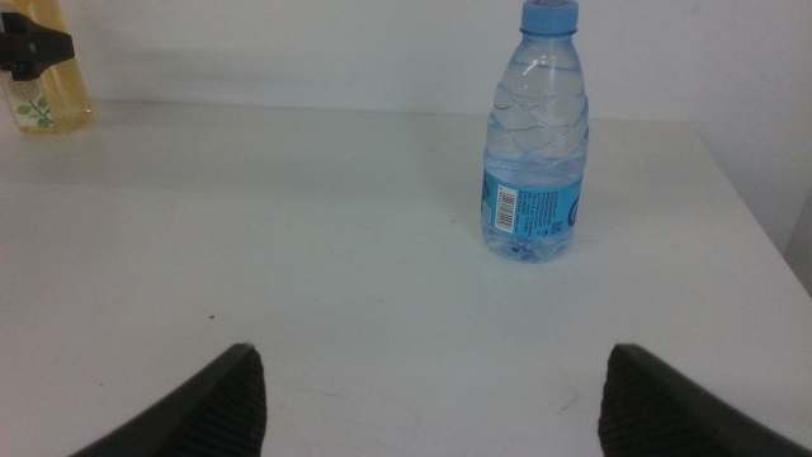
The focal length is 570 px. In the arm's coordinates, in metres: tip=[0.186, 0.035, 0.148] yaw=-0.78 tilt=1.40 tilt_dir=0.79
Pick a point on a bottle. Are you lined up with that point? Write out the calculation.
Bottle: pixel (537, 141)
Where the gripper would land if it went straight down: below the picture
Gap right in the picture ≈ 0.070 m
Gap up in the picture ≈ 0.229 m
Picture right, in the arm's axes = (cos(yaw), sin(yaw)) = (cos(-0.78), sin(-0.78)) = (0.711, -0.703)
Picture up, in the arm's axes = (-sin(yaw), cos(yaw)) = (0.703, 0.711)
Move = gap right · picture right + gap up · picture up = 0.070 · (0.711, -0.703) + 0.229 · (0.703, 0.711) = (0.211, 0.114) m
Goal = tip + move = (0.186, 0.035) + (0.211, 0.114) = (0.397, 0.149) m
Distance to move = √(0.211² + 0.114²) = 0.240 m
Lined up (within 0.02 m)? 0.240 ≥ 0.02, so no
